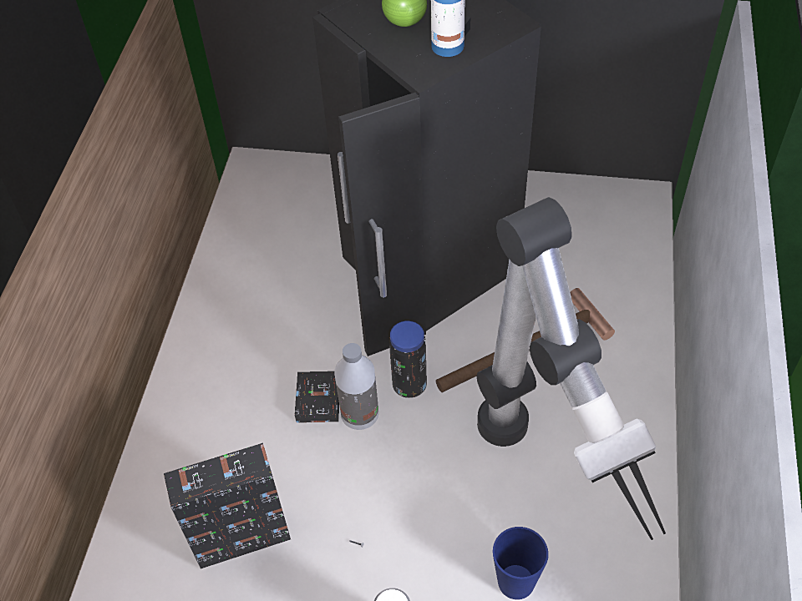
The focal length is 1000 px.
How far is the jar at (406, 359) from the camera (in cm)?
165.7
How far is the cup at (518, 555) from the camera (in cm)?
152.9
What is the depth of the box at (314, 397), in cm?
175.6
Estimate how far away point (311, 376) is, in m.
1.75
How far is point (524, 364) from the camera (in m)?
1.52
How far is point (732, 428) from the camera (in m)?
1.44
